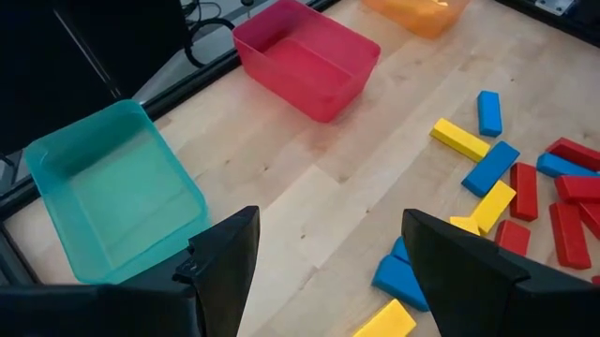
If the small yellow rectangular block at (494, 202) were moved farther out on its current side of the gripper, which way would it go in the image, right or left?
Right.

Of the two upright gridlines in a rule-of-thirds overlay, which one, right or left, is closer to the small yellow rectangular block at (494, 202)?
Right.

